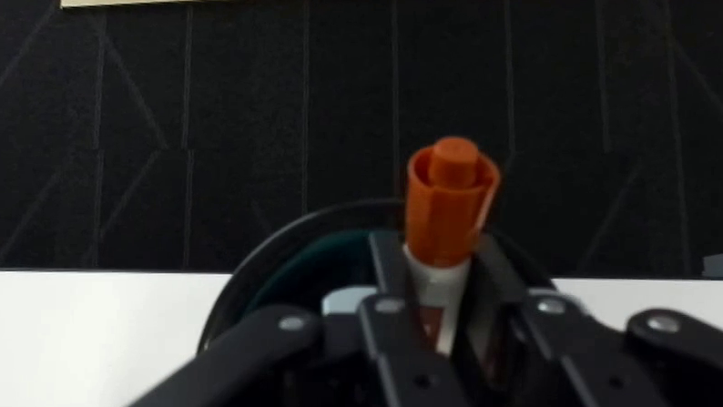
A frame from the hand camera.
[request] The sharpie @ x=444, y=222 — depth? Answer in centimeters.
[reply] 15.0
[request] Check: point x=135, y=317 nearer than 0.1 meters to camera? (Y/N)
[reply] N
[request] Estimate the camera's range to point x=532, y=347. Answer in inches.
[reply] 4.8
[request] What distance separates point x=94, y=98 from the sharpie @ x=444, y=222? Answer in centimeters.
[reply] 103.8
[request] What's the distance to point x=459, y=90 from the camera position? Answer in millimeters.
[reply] 1096
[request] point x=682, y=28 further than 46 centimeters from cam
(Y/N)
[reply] Y
